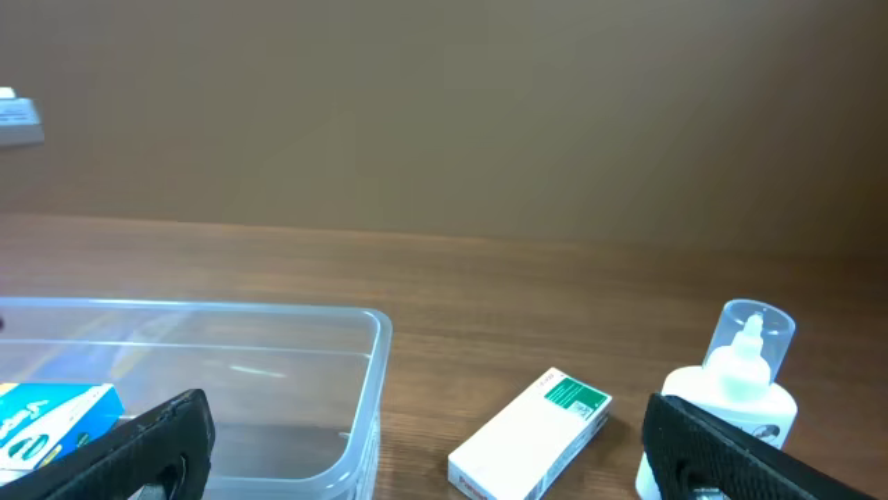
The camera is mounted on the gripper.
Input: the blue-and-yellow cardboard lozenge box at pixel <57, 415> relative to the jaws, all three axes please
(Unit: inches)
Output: 9.6 inches to the left, 5.7 inches down, 5.5 inches forward
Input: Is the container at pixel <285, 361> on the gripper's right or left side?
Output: left
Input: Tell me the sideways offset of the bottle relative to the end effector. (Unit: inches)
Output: 5.7 inches to the right
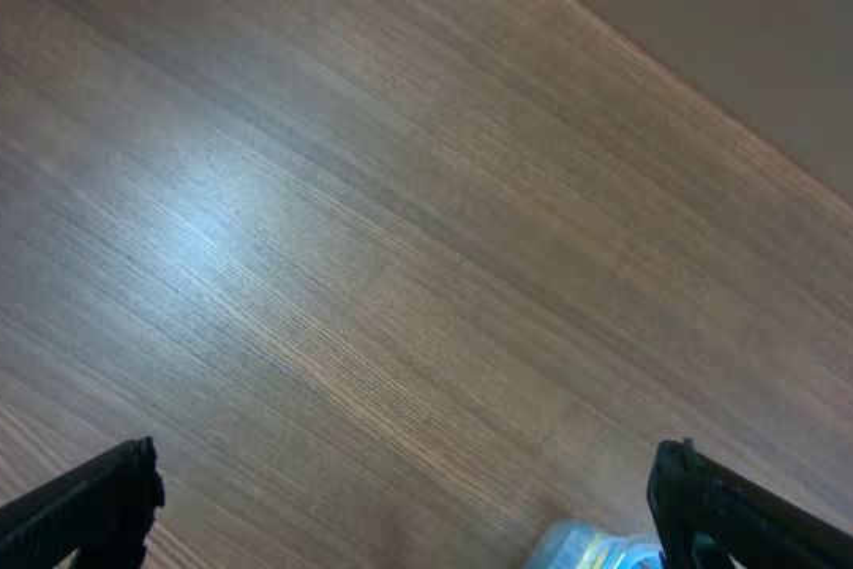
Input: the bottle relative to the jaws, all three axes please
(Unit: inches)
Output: 4.4 inches to the right, 9.1 inches down, 6.2 inches forward
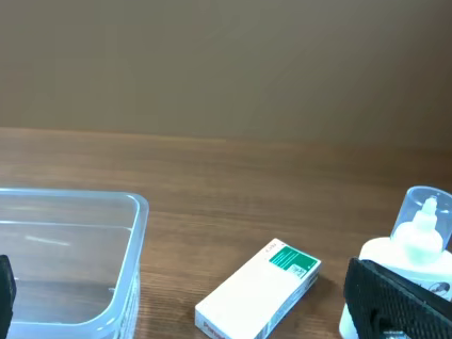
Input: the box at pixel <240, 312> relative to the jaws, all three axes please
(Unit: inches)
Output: 1.6 inches to the right, 6.3 inches down, 4.8 inches forward
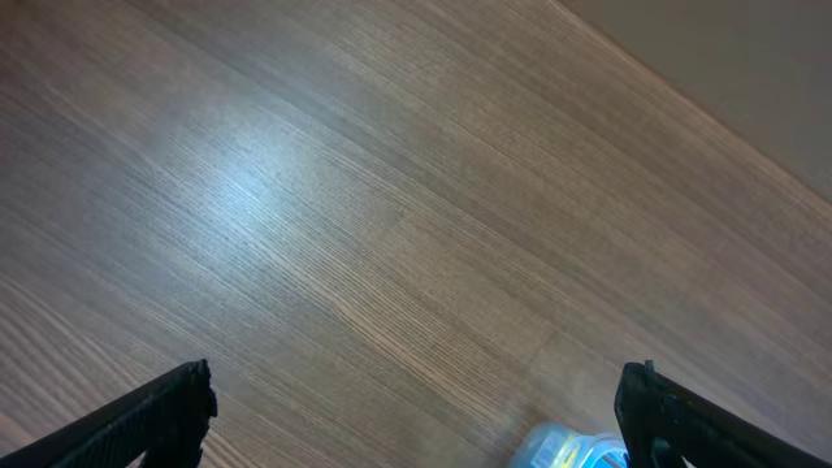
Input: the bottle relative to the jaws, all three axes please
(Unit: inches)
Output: 4.5 inches to the right, 9.4 inches down, 6.4 inches forward
